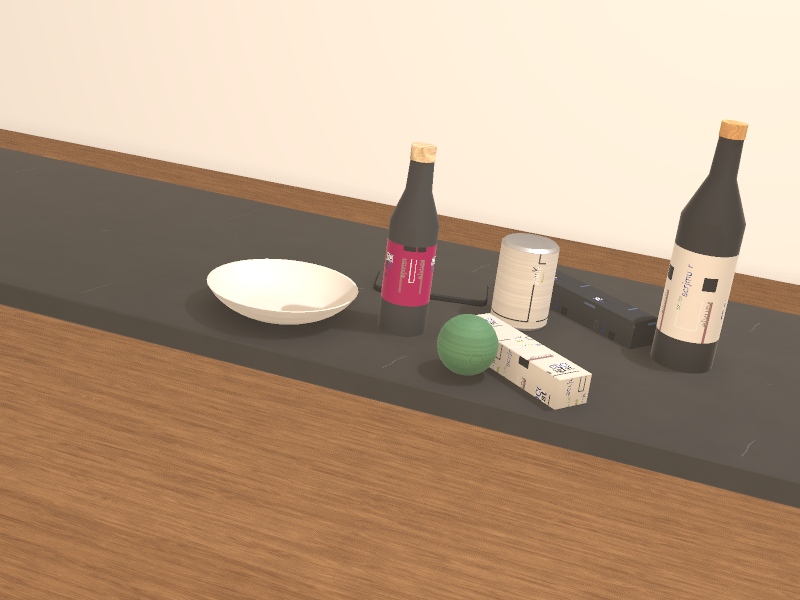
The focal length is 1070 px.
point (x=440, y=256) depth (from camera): 5.3 feet
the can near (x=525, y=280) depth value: 4.4 feet
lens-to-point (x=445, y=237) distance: 15.5 feet
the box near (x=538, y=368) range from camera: 3.8 feet
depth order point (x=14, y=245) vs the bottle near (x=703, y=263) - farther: point (x=14, y=245)
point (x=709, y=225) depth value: 4.1 feet
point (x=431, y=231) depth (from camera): 4.1 feet
